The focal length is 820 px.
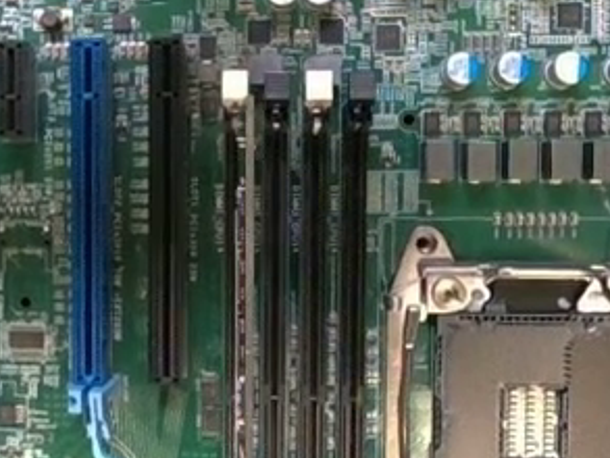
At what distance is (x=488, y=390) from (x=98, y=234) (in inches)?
4.36

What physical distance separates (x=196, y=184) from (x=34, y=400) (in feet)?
0.246

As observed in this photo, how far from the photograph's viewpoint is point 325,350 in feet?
0.726

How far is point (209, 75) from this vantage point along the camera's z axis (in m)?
0.218

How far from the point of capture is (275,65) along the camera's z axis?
0.709ft

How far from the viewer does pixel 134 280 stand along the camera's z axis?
219 millimetres

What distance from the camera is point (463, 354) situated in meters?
0.224

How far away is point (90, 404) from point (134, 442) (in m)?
0.022

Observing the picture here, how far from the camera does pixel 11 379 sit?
218 mm

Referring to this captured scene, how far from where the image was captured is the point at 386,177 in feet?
0.728

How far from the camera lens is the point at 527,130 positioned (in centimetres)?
22.4

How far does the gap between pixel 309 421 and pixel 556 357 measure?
2.63 inches

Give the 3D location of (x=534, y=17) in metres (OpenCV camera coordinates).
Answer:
(0.059, -0.055, 0.222)

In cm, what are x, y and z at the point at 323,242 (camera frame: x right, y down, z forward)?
(0.4, 0.4, 21.9)

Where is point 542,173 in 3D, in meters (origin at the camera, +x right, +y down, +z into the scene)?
(0.060, -0.014, 0.223)

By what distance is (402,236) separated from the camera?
0.732 ft

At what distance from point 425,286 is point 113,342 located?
8.4cm

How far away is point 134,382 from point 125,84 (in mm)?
81
